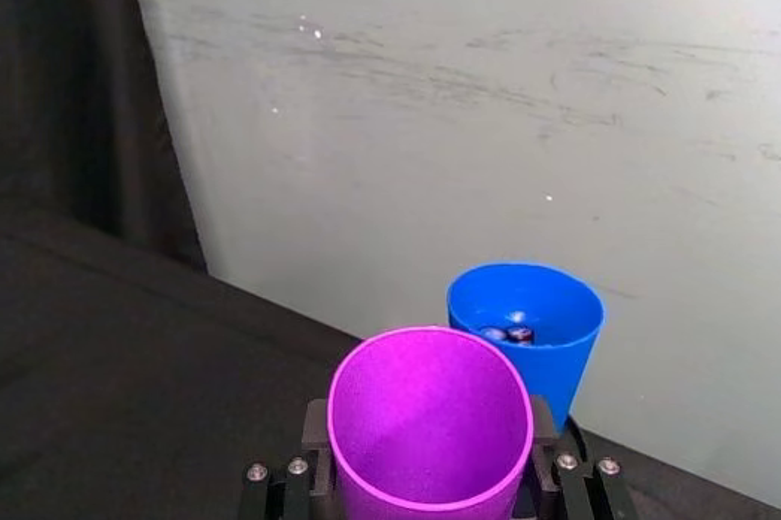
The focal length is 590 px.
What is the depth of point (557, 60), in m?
0.576
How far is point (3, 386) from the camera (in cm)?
43.9
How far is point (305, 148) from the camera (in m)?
0.821
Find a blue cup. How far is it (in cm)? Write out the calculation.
Pixel: (520, 298)
Opposite edges: (478, 266), (584, 368)
Size in the image = √((584 − 478)² + (368 − 266)²) = 147 px
True size ≈ 6.3 cm
Depth = focal length × true size ÷ size in the image = 590 × 6.3 ÷ 147 = 25.3 cm
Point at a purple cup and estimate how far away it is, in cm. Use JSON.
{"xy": [430, 405], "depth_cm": 17.0}
